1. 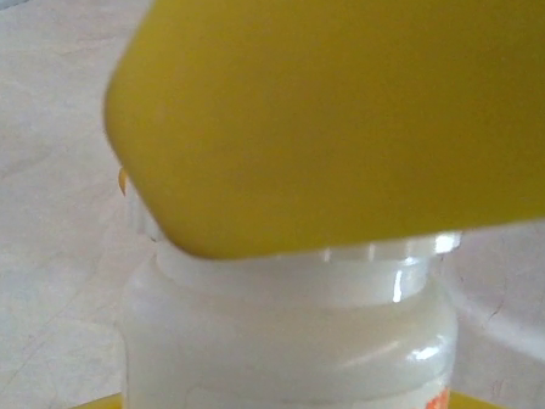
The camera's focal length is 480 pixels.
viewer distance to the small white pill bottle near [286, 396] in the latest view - 1.9in
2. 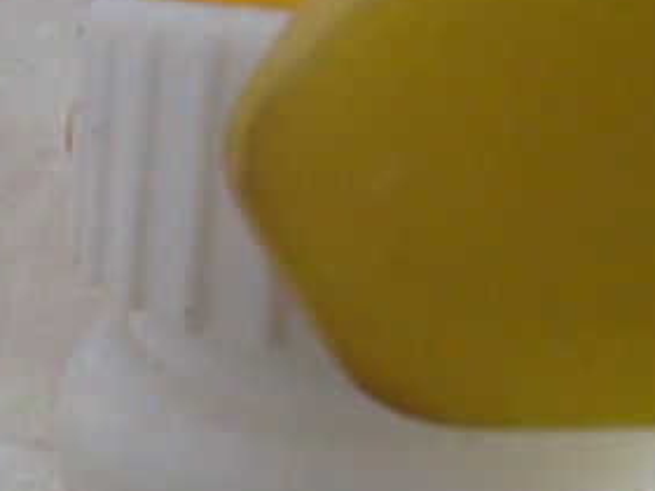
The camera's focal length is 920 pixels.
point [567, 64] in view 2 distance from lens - 1.3in
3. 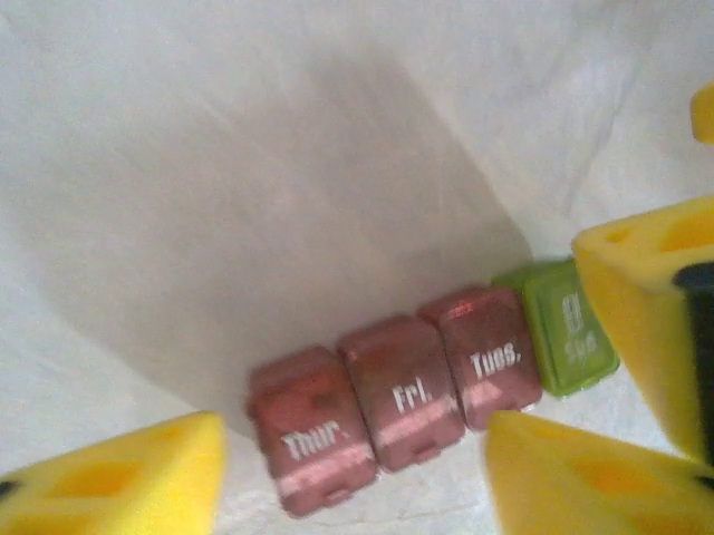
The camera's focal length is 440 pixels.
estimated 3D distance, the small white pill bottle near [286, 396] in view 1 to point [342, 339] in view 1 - 0.3in
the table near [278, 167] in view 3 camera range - 5.1in
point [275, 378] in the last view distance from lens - 4.8in
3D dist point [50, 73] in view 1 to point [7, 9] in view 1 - 4.5in
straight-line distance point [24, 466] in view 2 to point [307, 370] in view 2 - 12.2in
